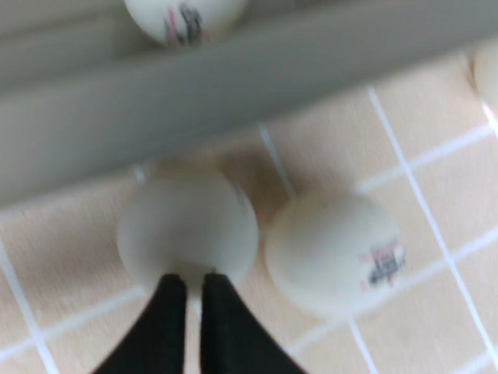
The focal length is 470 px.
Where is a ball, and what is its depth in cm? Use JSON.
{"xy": [334, 255], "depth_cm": 12.6}
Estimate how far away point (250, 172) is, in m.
0.164
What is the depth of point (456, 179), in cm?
18.5
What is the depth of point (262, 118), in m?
0.068
